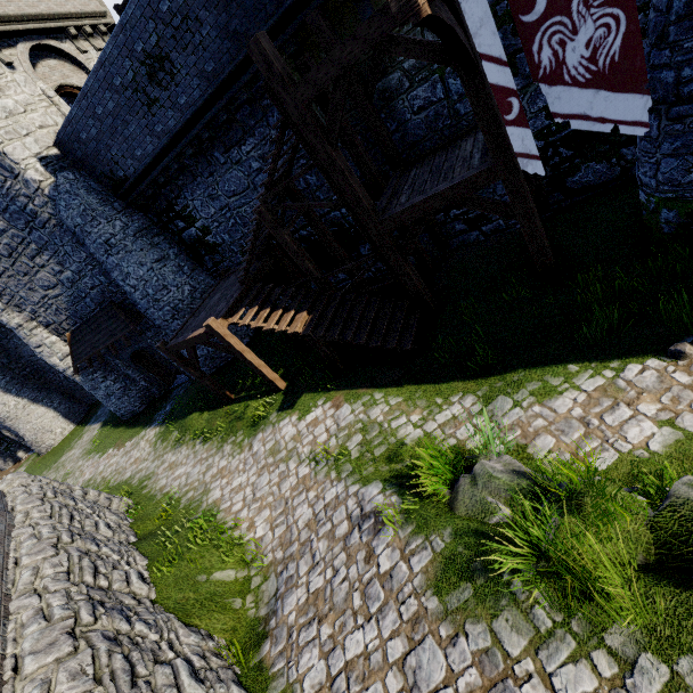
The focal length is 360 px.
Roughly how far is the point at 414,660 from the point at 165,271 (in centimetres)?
1494

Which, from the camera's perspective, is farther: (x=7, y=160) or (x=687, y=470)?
(x=7, y=160)

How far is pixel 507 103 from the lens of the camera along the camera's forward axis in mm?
4639

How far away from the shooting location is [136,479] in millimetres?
14760

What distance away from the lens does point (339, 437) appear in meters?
8.71

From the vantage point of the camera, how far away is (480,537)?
4465mm

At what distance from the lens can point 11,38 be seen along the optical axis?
534 inches

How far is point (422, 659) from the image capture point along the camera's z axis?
13.3 ft

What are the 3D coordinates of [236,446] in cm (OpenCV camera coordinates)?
(-345, 313, 1162)

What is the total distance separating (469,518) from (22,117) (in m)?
18.5

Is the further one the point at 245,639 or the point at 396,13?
the point at 245,639

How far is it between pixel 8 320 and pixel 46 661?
19764 mm

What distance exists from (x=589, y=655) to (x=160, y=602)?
22.6 feet

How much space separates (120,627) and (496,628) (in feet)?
16.7

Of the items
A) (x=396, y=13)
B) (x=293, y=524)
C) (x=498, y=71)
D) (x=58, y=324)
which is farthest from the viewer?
(x=58, y=324)

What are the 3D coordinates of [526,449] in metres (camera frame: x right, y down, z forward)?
(2.86, 1.63, 5.78)

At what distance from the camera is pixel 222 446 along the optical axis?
1220 cm

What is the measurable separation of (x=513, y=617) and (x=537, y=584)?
53 cm

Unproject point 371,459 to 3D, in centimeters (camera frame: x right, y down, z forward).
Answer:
(52, 234, 759)

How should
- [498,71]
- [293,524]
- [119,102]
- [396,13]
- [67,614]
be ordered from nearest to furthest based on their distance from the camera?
[396,13] → [498,71] → [67,614] → [293,524] → [119,102]

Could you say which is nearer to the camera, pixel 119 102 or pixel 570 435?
pixel 570 435

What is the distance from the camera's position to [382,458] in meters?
7.46

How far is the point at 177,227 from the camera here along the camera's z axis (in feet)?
50.6
